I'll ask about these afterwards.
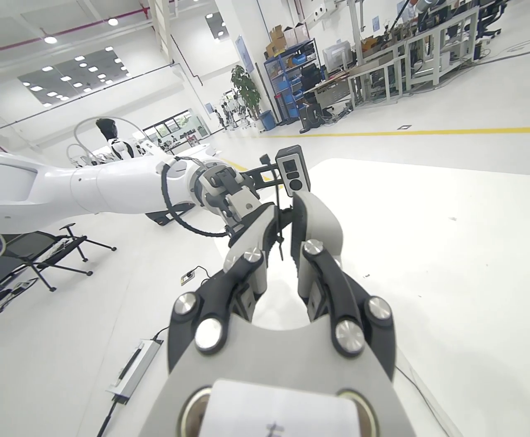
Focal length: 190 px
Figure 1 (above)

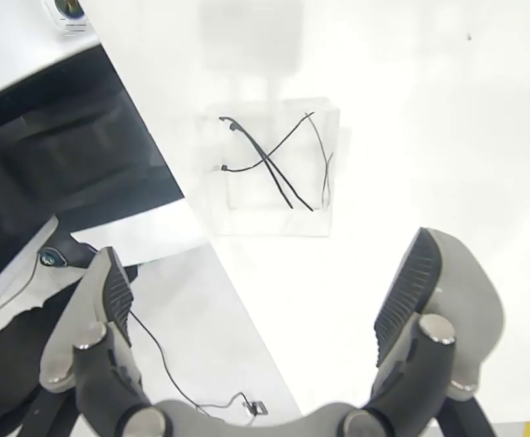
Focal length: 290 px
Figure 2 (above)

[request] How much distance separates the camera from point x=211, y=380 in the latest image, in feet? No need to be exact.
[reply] 5
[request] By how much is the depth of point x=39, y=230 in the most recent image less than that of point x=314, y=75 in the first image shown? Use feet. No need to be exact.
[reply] 11
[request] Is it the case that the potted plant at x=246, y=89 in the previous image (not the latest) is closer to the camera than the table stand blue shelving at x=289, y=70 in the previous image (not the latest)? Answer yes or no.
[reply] no
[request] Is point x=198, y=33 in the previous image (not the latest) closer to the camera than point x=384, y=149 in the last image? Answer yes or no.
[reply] no
